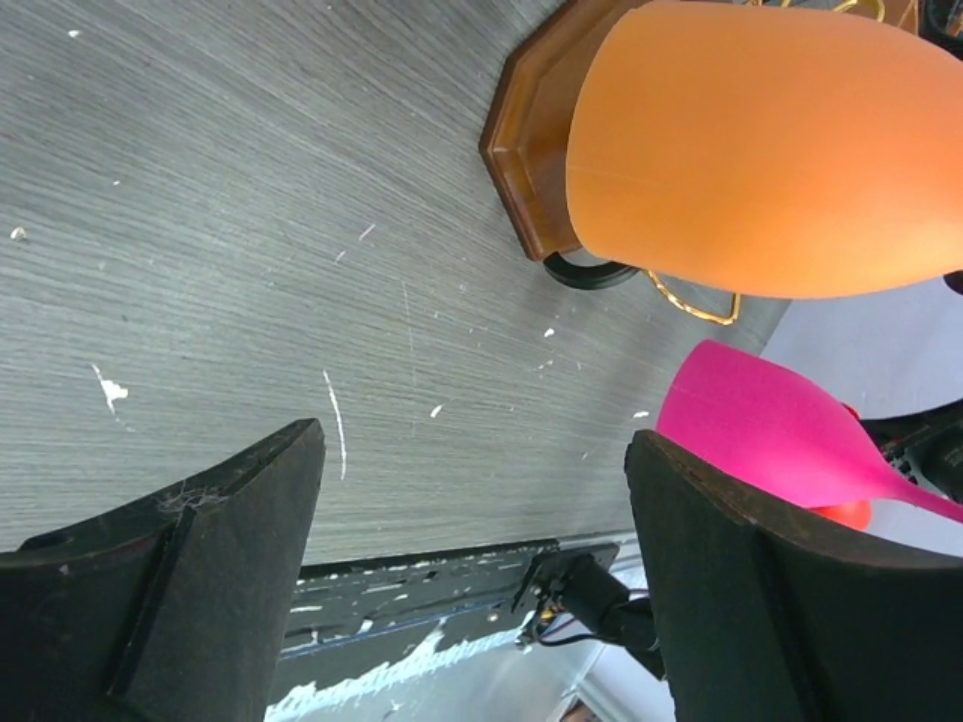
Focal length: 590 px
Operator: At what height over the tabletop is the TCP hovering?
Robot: The fingertips are 5.9 inches off the tabletop.
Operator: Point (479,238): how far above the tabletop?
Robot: Point (479,238) is 0.0 inches above the tabletop.
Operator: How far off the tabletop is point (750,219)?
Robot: Relative to the tabletop, the height of point (750,219) is 6.9 inches.
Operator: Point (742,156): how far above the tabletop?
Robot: Relative to the tabletop, the height of point (742,156) is 6.7 inches.
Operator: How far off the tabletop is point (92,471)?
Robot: Relative to the tabletop, the height of point (92,471) is 0.0 inches.
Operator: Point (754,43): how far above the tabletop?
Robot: Relative to the tabletop, the height of point (754,43) is 6.3 inches.
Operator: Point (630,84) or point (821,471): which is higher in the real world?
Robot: The one that's higher is point (821,471).
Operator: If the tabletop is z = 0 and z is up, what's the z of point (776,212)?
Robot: Point (776,212) is 7.1 inches above the tabletop.
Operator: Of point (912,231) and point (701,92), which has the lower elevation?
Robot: The one that's lower is point (701,92).
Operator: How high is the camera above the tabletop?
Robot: The camera is 9.2 inches above the tabletop.
